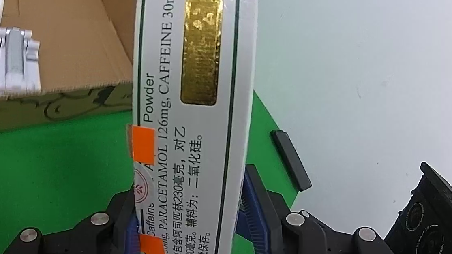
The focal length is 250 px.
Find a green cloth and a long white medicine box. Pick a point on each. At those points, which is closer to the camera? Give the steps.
Green cloth: pixel (15, 190), depth ≈ 15.9 cm
Long white medicine box: pixel (198, 68), depth ≈ 6.8 cm
Depths: 6.8 < 15.9
Closer: long white medicine box
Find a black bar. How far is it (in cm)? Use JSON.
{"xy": [291, 161], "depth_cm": 55.6}
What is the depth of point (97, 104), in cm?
24.2
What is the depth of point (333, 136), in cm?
62.5
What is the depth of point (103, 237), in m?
0.071
